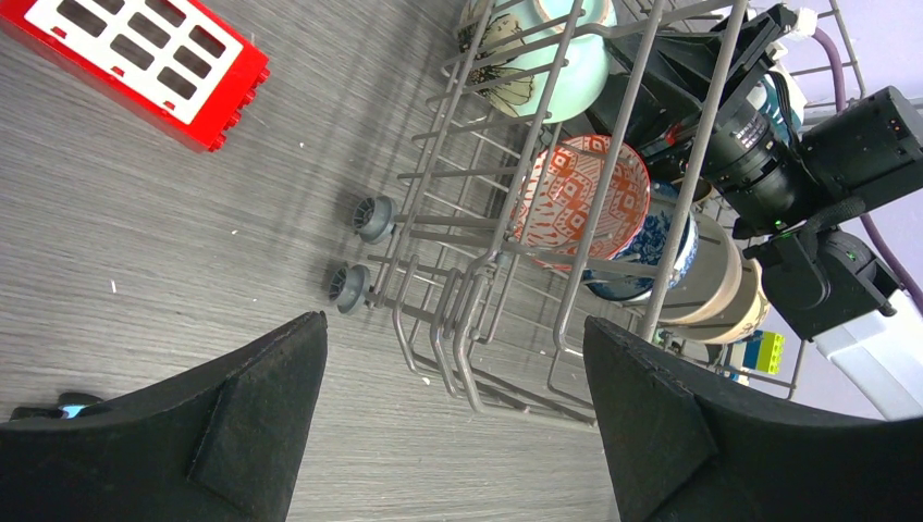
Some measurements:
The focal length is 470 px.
<question>to reach the bowl at <558, 201> do the jaws go right? Return a boolean.</question>
<answer>True</answer>
<question>What's the horizontal offset of the red block at <155, 51> from the tool tip in this view?</question>
<answer>Left: 151 mm.</answer>
<question>If the end effector travels 100 mm straight along where it's pointed, does it stop short of the bowl at <558, 201>? Return a boolean.</question>
<answer>True</answer>
